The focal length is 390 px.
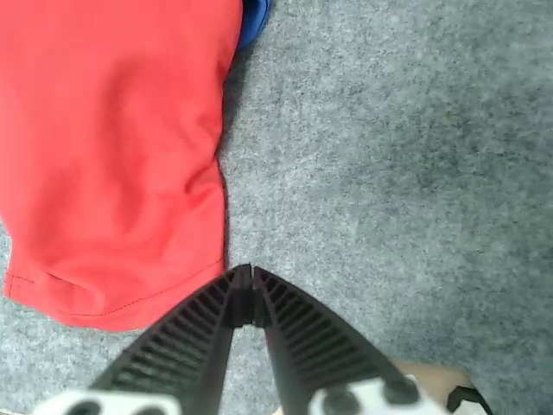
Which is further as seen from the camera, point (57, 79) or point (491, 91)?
point (491, 91)

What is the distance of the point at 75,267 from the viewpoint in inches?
9.22

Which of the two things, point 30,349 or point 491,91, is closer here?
point 491,91

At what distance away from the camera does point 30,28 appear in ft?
0.580

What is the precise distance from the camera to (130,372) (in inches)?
3.41

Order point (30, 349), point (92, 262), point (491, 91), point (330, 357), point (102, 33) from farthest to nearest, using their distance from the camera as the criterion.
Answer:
point (30, 349) → point (92, 262) → point (491, 91) → point (102, 33) → point (330, 357)

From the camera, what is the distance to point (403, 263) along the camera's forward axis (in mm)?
221

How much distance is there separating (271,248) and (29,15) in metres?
0.167

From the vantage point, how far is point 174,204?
0.228 m

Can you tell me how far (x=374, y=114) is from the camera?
0.219 metres

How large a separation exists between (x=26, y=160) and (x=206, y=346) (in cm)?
16.0

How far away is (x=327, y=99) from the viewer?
0.222m

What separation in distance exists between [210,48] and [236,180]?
7.6 centimetres

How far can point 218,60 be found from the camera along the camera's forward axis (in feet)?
0.637

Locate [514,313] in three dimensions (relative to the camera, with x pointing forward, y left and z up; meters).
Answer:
(0.213, -0.130, -0.057)

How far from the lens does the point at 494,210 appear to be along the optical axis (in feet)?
0.694

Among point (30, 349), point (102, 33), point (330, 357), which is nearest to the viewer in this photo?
point (330, 357)

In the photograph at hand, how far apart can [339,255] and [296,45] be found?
0.123m

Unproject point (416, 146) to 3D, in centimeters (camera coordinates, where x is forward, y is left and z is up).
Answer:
(21.6, -7.8, 3.4)

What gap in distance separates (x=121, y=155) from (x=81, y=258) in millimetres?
72

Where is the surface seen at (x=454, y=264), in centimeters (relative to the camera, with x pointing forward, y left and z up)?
(21.7, -9.9, -3.1)

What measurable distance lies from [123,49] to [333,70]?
110 millimetres

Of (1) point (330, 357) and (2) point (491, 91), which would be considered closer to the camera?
(1) point (330, 357)
